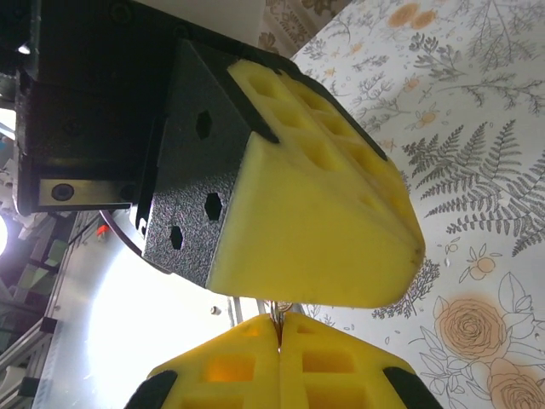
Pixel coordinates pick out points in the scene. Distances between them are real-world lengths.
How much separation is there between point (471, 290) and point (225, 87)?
22.6 cm

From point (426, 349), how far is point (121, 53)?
0.240 metres

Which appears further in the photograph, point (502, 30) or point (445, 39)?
point (445, 39)

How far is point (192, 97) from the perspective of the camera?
2.91 inches

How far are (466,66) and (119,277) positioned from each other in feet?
1.944

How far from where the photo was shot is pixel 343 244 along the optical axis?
6.2 cm

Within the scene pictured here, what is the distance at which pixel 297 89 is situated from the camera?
93 mm

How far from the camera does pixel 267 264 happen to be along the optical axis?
65mm

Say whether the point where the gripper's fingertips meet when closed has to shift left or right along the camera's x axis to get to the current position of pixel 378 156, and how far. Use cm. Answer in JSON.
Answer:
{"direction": "right", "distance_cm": 2.7}

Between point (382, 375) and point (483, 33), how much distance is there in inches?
14.96

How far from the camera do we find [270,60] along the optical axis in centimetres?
10.0

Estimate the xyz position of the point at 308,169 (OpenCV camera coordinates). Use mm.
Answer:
(6, -6, 61)

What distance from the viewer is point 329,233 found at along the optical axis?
0.202 ft

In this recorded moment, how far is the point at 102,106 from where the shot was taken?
8.8 cm

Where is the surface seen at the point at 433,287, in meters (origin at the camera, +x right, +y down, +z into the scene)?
(0.115, 0.060, 0.239)

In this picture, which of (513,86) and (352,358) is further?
(513,86)

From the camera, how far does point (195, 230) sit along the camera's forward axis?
0.241 feet

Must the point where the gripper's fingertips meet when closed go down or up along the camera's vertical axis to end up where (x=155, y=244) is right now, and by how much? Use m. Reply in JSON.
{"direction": "up", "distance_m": 0.025}

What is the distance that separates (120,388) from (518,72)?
55.2 centimetres

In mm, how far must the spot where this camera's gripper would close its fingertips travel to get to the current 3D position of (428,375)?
173

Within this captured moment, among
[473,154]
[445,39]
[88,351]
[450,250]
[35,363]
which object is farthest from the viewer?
[35,363]

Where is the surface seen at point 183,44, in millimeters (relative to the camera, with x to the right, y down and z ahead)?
(-21, -37, 77)

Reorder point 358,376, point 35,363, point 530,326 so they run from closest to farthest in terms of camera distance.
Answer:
point 358,376 < point 530,326 < point 35,363

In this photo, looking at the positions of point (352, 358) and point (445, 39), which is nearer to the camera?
point (352, 358)

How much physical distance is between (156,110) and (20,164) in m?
0.039

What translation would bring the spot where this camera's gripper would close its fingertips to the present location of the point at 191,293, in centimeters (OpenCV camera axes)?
(-10.8, 7.8, 32.8)

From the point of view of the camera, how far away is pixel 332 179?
64 millimetres
